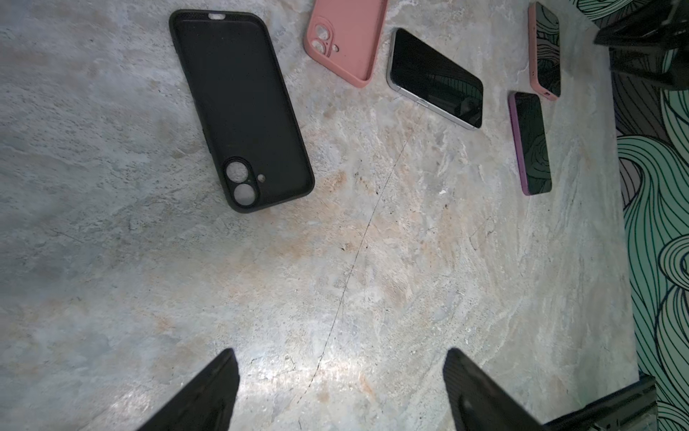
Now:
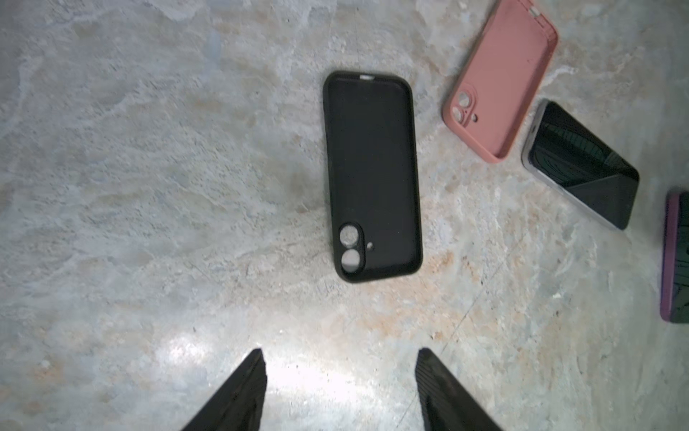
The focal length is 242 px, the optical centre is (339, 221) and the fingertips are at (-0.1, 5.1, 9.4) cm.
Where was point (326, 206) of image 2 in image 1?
[204, 147]
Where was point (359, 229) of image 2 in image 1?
[246, 163]
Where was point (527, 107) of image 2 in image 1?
[380, 35]
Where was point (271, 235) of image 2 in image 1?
[149, 185]
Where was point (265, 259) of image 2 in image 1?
[149, 210]
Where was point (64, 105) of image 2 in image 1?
out of view
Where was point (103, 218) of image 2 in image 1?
out of view
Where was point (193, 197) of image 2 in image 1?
[38, 160]
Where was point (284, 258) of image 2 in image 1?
[171, 205]
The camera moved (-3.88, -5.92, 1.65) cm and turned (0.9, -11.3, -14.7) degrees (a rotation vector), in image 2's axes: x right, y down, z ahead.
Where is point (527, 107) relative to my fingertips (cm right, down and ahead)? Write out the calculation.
Same point in image 1: (380, 35)
Lens distortion: small, but non-square pixels can throw off triangulation
Depth ≈ 22.7 cm
Right of the camera ≈ 17.7 cm
Down from the camera ≈ -10.0 cm
Offset = (right, down, depth) - fingertips = (17.7, -10.0, 22.7) - (-0.1, 5.1, 9.4) = (17.8, -15.1, 13.3) cm
Would closing now pinch that exact spot? no
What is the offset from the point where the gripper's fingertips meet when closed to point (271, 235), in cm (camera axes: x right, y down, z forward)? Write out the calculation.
Same point in image 1: (149, 185)
Lens distortion: small
With the camera's turn undone = (149, 185) rotated by (-0.9, 11.3, 14.7) degrees = (229, 157)
Disparity in y = 157 - 235 = -78 px
Pixels from centre = 157 - 221 = -64 px
Depth = (focal length * move down - pixels from centre * move ahead) / disparity = (242 * (-5.92) - (-64) * 1.65) / (-78) = (-1432.64 - (-105.6)) / (-78) = -1327.04 / (-78) = 17.0 cm
Right of the camera = (x - centre x) * depth / focal length = (271 - 339) * 17.0 / 242 = -4.8 cm
Down from the camera = (y - centre y) * depth / focal length = (235 - 221) * 17.0 / 242 = 1.0 cm
Offset = (right, down, depth) - fingertips = (-4.8, 1.0, 17.0) - (-0.1, 5.1, 9.4) = (-4.7, -4.1, 7.6) cm
Would closing now pinch that exact spot? no
